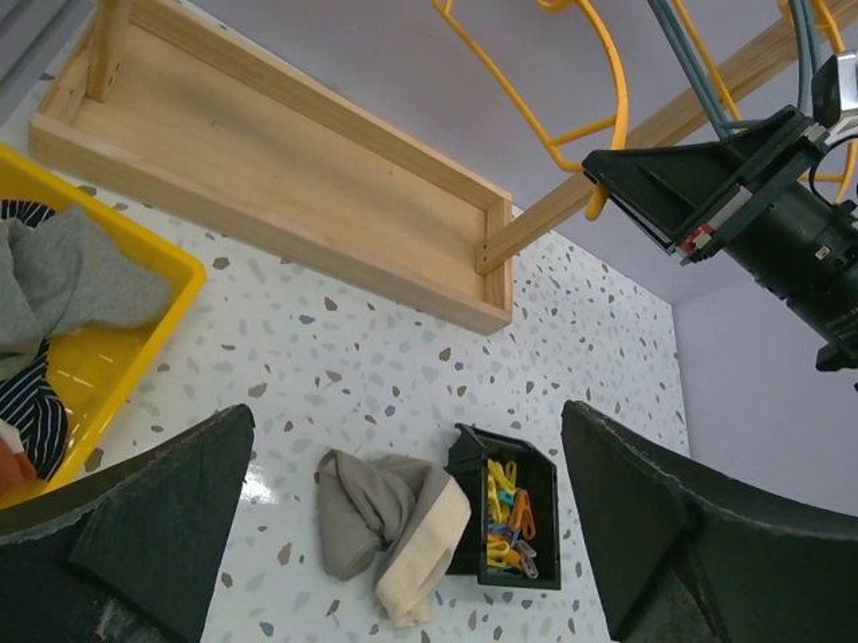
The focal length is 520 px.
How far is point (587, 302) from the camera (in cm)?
95.5
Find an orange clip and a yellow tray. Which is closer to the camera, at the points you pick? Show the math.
Orange clip: pixel (523, 515), depth ≈ 63.5 cm
Yellow tray: pixel (97, 365), depth ≈ 45.7 cm
Depths: 45.7 < 63.5
Closer to the camera: yellow tray
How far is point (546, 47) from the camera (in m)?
0.674
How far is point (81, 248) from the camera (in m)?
0.417
